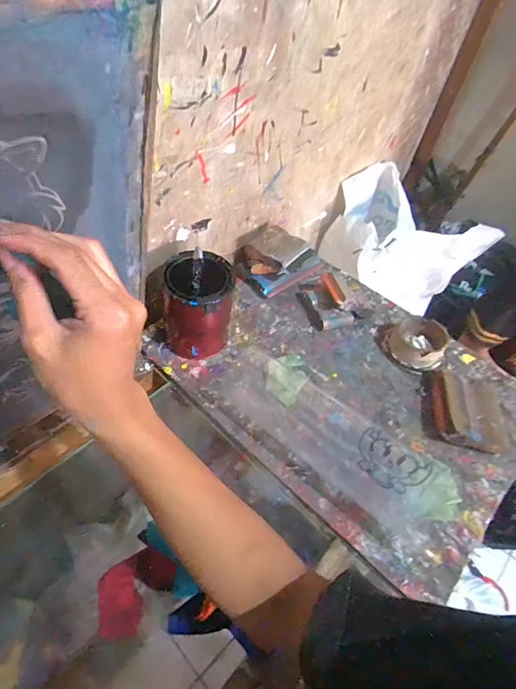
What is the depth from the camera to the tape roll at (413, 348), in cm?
68.5
